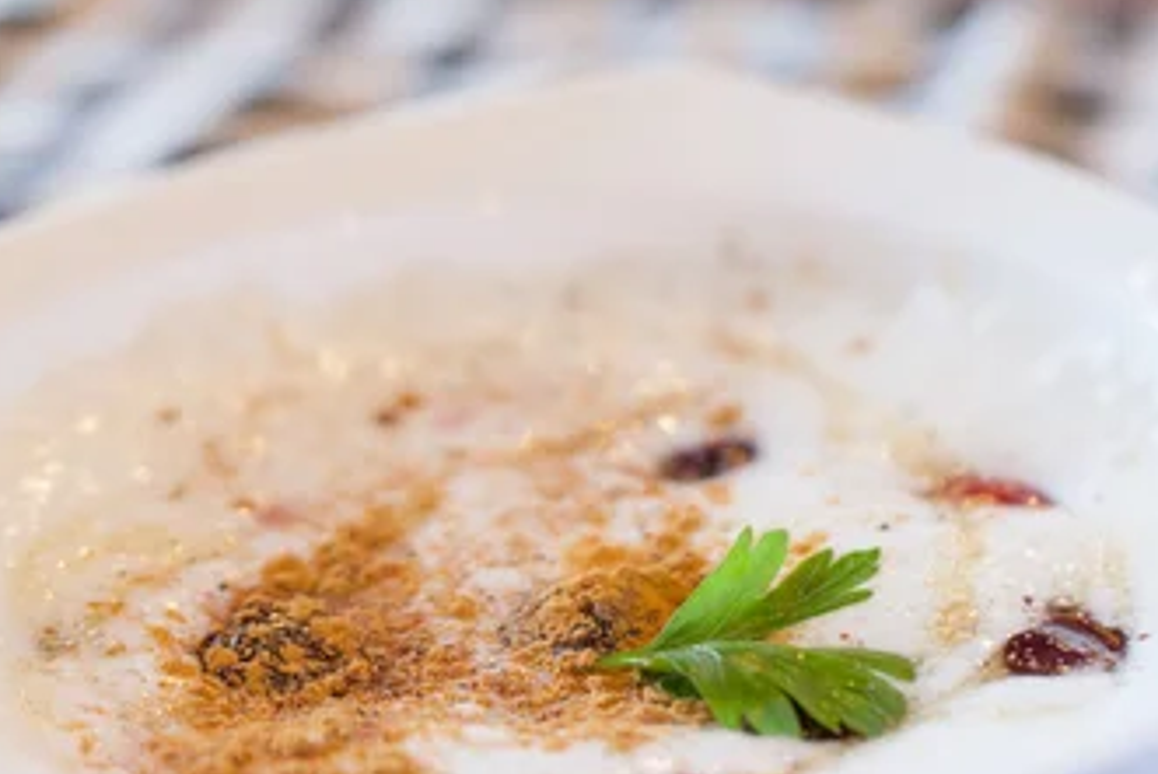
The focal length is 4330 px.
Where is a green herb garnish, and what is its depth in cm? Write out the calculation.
Pixel: (764, 667)
Edge pixels: (606, 656), (914, 674)
Size in pixels = √((914 - 606)² + (674 - 656)²) = 309 px
Real size ≈ 3.3 cm
Depth = focal length × real size / size in pixels = 4330 × 3.3 / 309 = 46.2 cm
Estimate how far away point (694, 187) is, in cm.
56.7
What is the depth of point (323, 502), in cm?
51.5
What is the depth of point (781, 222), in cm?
56.5
